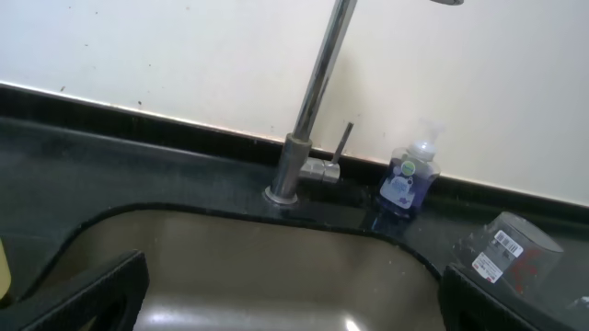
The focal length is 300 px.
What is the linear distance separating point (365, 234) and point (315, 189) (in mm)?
107

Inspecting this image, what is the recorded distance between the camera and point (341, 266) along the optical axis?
1.294 feet

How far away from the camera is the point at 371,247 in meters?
0.408

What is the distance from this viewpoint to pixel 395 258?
0.407m

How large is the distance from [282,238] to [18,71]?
421 mm

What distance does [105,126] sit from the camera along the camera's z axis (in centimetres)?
43.6

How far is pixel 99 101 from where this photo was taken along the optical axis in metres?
0.437

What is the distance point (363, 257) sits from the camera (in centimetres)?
40.3

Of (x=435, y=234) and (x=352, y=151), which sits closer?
(x=435, y=234)

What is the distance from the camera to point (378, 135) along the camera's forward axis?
1.726ft

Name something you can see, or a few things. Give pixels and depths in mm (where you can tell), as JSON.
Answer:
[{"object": "pale wall", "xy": [138, 46], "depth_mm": 411}, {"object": "black worktop", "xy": [109, 140], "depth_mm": 439}, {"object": "clear labelled plastic container", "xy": [507, 248]}, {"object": "blue soap bottle", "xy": [407, 179], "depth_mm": 476}, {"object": "tap", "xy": [309, 119], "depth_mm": 384}, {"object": "steel sink", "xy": [248, 267], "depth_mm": 358}]

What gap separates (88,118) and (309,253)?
0.364m

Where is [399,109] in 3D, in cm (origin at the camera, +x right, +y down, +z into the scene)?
(18.0, -9.9, 50.9)

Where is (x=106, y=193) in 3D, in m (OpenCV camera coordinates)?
(-0.214, 0.029, 0.343)

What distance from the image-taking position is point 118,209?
31.8 cm

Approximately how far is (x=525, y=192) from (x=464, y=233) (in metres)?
0.266

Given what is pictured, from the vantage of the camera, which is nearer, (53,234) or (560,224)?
(53,234)

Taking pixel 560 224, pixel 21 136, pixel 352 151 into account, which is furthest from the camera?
pixel 560 224
